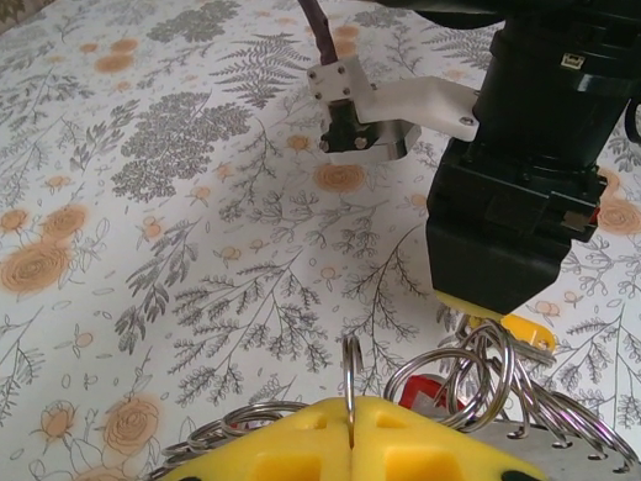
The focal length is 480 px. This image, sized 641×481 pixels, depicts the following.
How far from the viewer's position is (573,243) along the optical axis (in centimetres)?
31.5

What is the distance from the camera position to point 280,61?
508mm

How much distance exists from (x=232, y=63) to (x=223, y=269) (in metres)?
0.282

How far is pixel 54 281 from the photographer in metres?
0.314

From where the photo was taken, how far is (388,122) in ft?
0.702

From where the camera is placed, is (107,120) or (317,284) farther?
(107,120)

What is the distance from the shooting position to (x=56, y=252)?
33.2cm

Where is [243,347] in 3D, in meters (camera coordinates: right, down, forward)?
(-0.043, 0.060, 0.274)

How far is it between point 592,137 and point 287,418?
157 mm

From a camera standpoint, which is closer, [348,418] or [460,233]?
[348,418]

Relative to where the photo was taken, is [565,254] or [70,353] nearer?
[565,254]

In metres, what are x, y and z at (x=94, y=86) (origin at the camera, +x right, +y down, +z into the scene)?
(-0.224, -0.152, 0.485)

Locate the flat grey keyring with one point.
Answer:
[584,479]

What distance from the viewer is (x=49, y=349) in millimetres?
279

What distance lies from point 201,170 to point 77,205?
0.309 ft

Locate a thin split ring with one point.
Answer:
(348, 374)

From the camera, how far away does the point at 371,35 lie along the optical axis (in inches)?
21.34

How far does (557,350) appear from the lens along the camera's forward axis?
0.856ft

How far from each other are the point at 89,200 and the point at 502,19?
1.039 feet
